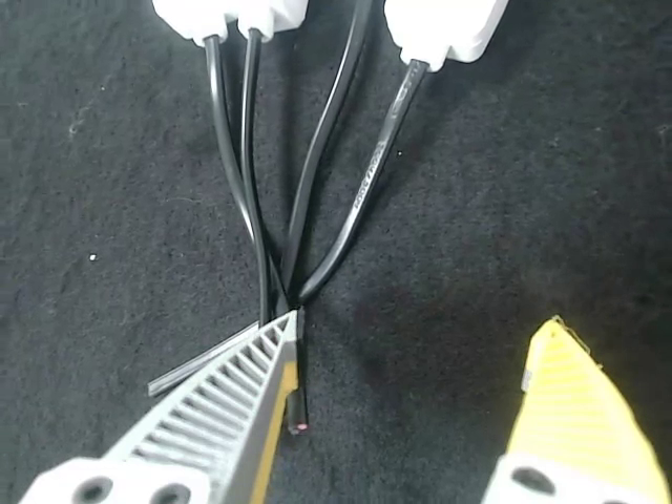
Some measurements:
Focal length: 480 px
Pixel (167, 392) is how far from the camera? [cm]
16.4 cm

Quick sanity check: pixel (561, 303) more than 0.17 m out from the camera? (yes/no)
no

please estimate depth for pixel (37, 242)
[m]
0.188 m

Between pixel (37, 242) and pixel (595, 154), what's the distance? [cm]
19.6 cm

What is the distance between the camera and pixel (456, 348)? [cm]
13.6 cm

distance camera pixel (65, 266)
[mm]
182 mm

